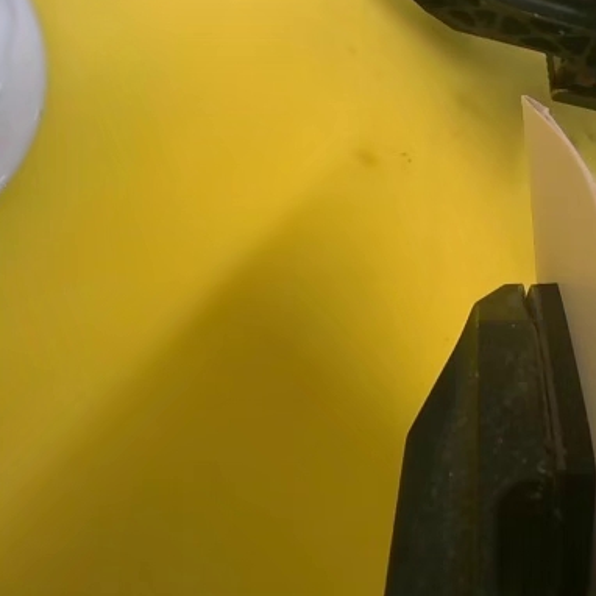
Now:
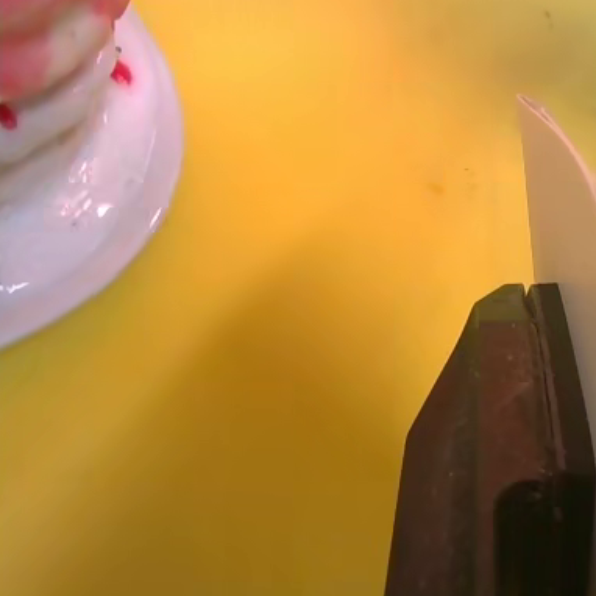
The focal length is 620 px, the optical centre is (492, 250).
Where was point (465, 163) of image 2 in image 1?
[407, 138]
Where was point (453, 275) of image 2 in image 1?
[393, 257]
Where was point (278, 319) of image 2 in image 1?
[191, 300]
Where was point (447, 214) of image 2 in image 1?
[387, 192]
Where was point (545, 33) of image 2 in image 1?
hidden
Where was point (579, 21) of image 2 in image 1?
out of view
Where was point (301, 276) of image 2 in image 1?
[220, 253]
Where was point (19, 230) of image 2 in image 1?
out of view
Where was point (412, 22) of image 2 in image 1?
out of view
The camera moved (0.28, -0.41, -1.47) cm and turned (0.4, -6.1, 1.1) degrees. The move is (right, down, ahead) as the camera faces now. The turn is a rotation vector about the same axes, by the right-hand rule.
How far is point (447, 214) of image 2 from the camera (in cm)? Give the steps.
Same point in image 1: (387, 192)
Lens distortion: small
Corrected for the turn = (387, 192) rotated by (-0.4, 6.1, -1.1) degrees = (453, 198)
Shift in y = 198 − 214 = -16 px
Pixels from centre = 198 − 250 = -52 px
Depth = (focal length × move down − pixels from centre × move ahead) ÷ shift = (620 × (-0.41) − (-52) × (-1.47)) ÷ (-16) = (-254.2 − 76.44) ÷ (-16) = -330.64 ÷ (-16) = 20.7 cm
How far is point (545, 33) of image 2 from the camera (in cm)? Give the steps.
Same point in image 1: hidden, so can't triangulate
Estimated depth ≈ 32.3 cm
